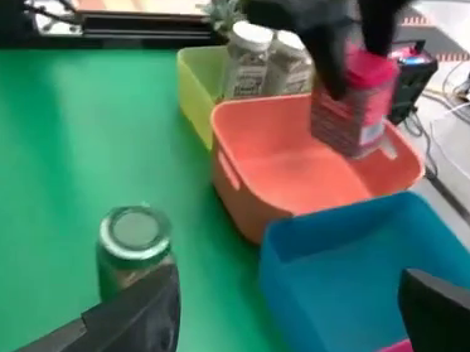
**Question:** Work out how far the gripper fingertips are from the jar @ (x=248, y=38). No need to be exact.
**Answer:** 17 inches

**Question:** Determine whether the gripper is lined up with the orange tray @ (x=282, y=178) to a tolerance of 1 inch. Yes or no?
**Answer:** No

**Question:** How far forward until the jaws are level with the orange tray @ (x=282, y=178)? No need to be exact.
**Answer:** 14 inches

